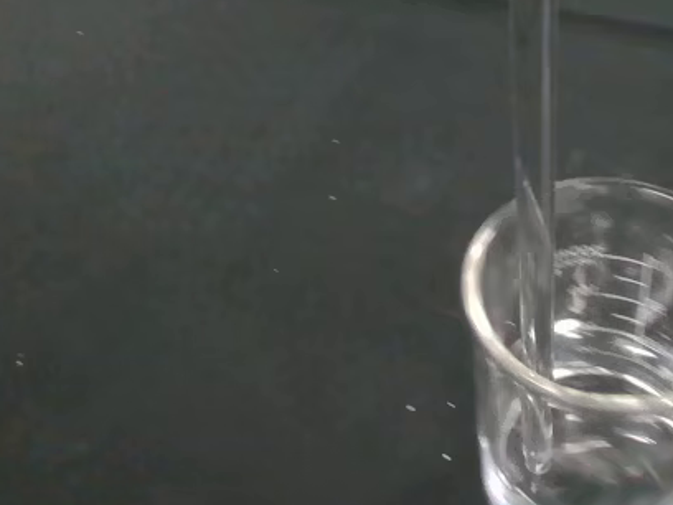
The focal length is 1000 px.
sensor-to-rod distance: 43.2 cm
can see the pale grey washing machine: No
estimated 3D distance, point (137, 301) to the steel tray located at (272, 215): No steel tray visible
